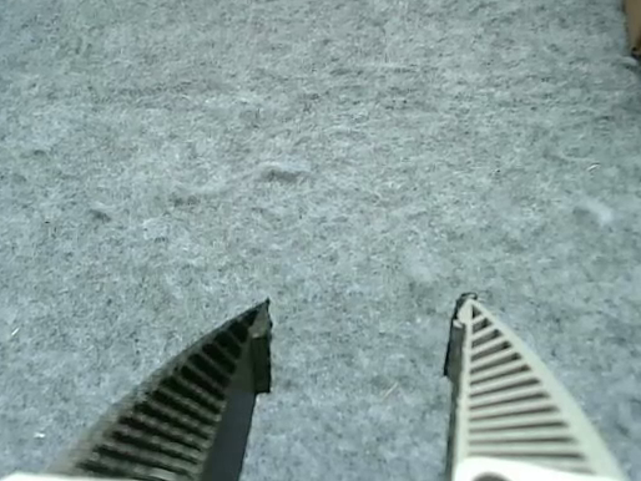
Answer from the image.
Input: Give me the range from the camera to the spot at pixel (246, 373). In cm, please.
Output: About 11.4 cm.
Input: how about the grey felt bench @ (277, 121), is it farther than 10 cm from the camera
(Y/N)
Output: Y.
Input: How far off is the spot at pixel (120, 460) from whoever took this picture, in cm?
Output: About 8.3 cm.
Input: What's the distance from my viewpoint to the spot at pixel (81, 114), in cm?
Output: About 21.3 cm.
